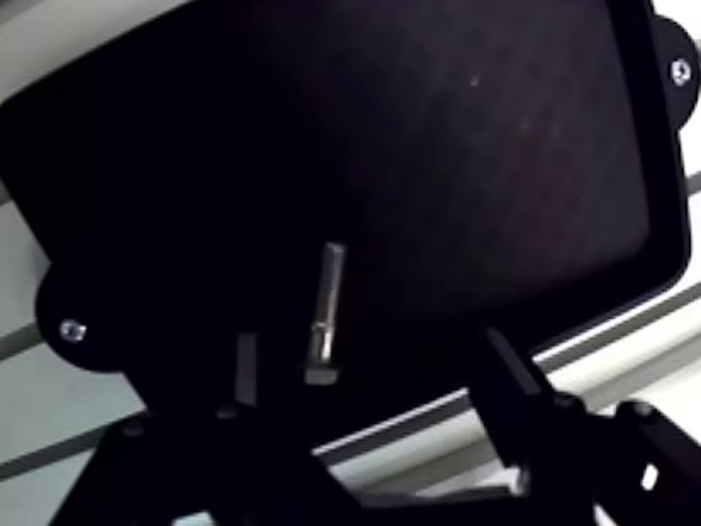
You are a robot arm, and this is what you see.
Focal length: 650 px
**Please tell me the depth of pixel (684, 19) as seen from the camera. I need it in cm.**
20 cm.

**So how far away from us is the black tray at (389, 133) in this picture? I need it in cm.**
19 cm.

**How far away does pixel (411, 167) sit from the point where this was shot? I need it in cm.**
20 cm.

